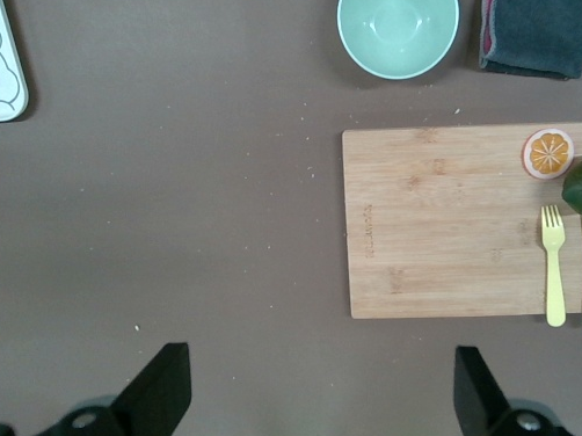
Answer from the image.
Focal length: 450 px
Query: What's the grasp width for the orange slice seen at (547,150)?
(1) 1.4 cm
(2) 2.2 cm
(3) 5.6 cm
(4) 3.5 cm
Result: 3
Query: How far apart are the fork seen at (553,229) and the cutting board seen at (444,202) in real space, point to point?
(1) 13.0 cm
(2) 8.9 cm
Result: 1
